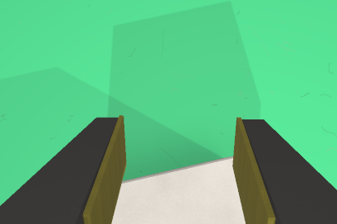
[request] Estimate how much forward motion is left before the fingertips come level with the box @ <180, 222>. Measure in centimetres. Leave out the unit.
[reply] 4.3
